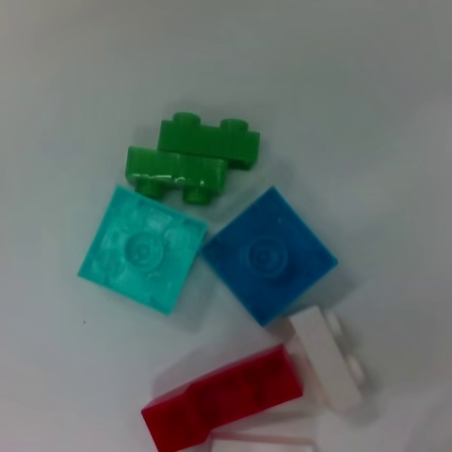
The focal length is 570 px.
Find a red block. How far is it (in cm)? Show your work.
Pixel: (259, 381)
Endpoints: (151, 433), (293, 366)
Span in the image = √((293 − 151)² + (433 − 366)²) = 157 px
True span ≈ 4.8 cm
Distance = focal length × true span ÷ span in the image = 570 × 4.8 ÷ 157 = 17.4 cm
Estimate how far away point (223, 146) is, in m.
0.179
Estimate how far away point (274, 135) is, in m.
0.193
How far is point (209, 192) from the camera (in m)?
0.182
